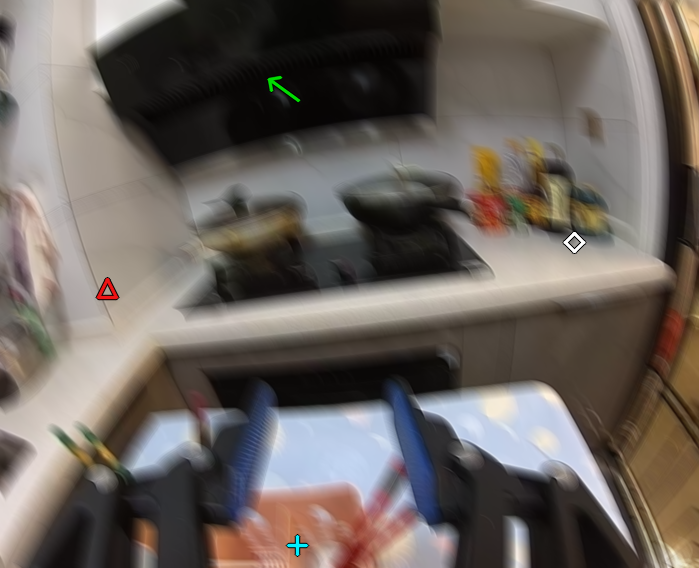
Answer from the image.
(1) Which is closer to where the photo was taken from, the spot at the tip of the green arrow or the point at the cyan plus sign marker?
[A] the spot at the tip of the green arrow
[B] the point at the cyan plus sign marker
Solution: [B]
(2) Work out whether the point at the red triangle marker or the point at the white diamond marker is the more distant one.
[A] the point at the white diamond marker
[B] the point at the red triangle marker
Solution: [A]
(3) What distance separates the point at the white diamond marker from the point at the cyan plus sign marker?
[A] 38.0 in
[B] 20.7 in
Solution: [A]
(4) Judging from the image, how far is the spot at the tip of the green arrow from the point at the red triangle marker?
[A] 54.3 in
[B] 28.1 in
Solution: [B]
